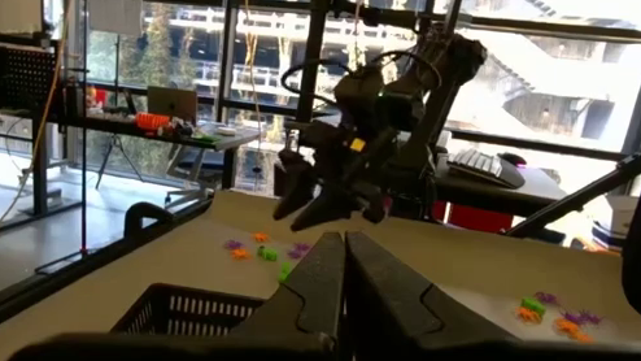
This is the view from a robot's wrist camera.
What's the range from the camera to the spot at <59, 168>? Answer in meters.

About 3.15 meters.

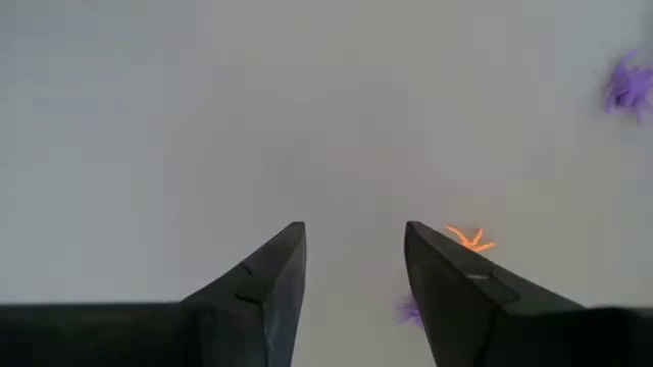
What's the range from the camera to the spot at <636, 158>? Answer in meters.

About 0.16 meters.

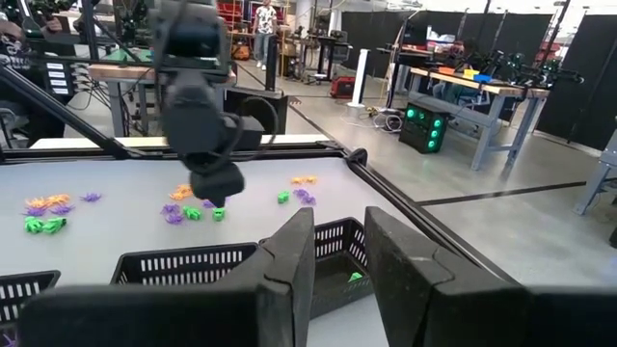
What's the range from the camera to the spot at <126, 54>? Answer in meters.

About 1.77 meters.

